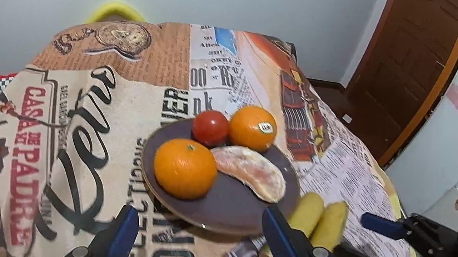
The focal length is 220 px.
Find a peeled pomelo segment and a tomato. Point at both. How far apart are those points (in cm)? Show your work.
Peeled pomelo segment: at (253, 172), depth ≈ 25.6 cm
Tomato: at (209, 127), depth ≈ 27.7 cm
Offset across the image ≈ 7.5 cm
Depth offset = 27.7 - 25.6 = 2.1 cm
Total distance = √(offset across the image² + depth offset²) = √(7.5² + 2.1²) = 7.8 cm
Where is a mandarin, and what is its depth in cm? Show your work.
Position in the image: (185, 168)
Opposite edges: (154, 155), (213, 182)
Span in the image = √((213 - 154)² + (182 - 155)²) = 65 px
True span ≈ 6.3 cm
Depth = focal length × true span / span in the image = 220 × 6.3 / 65 = 21.3 cm
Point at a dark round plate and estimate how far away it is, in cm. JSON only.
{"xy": [225, 207], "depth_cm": 22.5}
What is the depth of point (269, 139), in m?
0.278
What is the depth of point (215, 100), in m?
0.369
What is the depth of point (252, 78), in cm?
42.1
